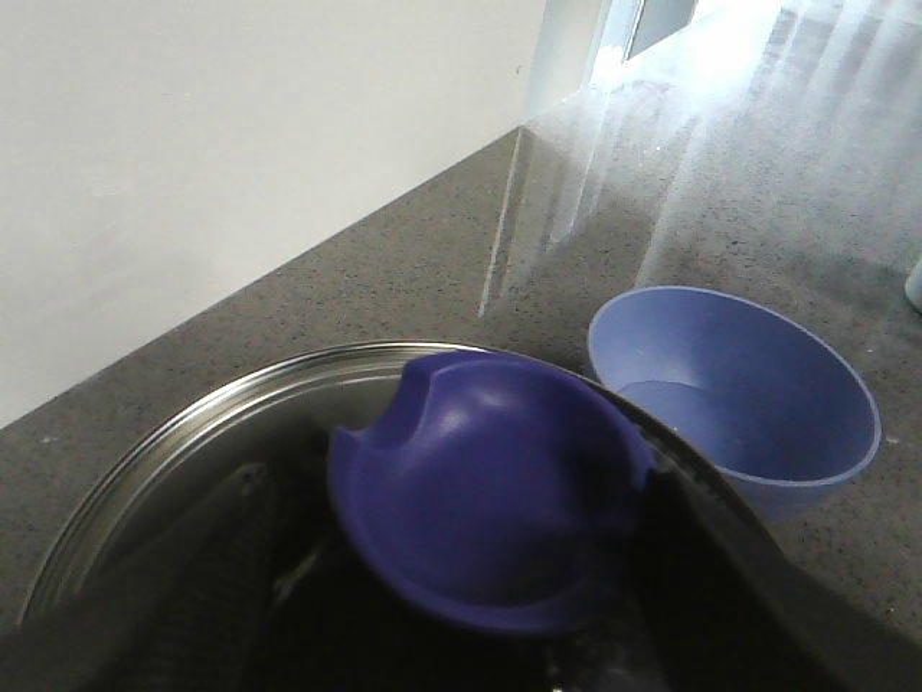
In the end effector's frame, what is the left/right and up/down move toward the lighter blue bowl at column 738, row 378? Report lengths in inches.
right 6.8, then down 4.6

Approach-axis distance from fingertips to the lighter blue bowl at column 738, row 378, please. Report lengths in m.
0.296

